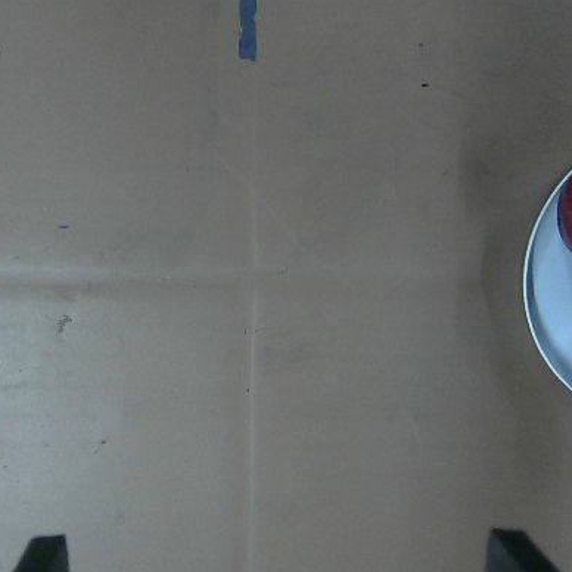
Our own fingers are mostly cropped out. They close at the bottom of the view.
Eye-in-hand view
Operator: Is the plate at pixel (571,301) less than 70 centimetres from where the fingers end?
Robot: Yes.
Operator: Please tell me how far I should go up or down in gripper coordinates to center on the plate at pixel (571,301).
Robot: Up 3.2 centimetres.
